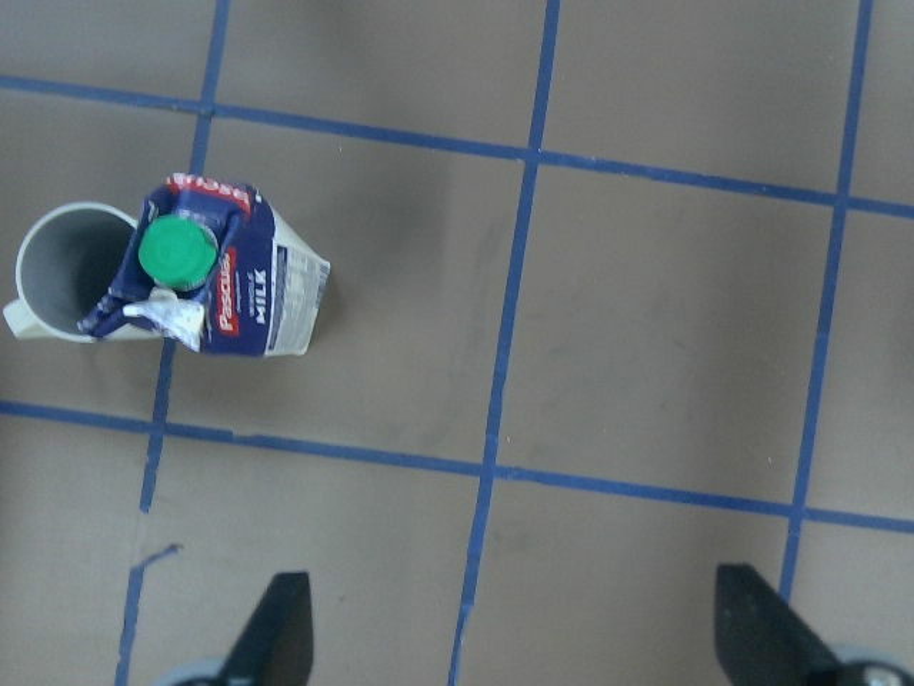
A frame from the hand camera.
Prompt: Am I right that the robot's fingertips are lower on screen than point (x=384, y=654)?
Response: no

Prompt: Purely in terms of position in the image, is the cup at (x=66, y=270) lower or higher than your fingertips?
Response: higher

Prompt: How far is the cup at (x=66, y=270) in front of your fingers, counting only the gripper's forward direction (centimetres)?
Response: 27.2 centimetres

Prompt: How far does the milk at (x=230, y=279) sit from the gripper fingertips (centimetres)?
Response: 21.9 centimetres

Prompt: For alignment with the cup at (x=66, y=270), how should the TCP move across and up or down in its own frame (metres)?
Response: left 0.264 metres, then up 0.074 metres

